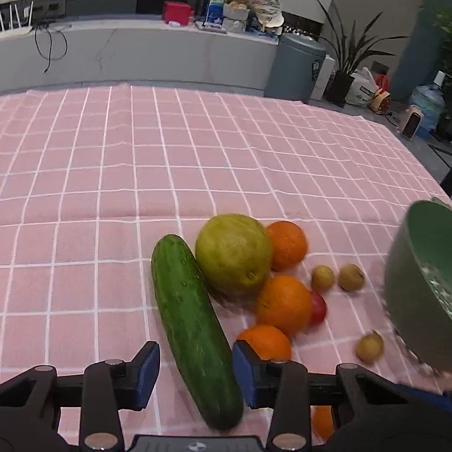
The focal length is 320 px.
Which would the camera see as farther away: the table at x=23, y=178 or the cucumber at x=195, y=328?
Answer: the table
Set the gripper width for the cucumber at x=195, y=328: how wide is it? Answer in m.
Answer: 0.04 m
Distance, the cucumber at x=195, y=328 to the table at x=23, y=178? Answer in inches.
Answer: 10 in
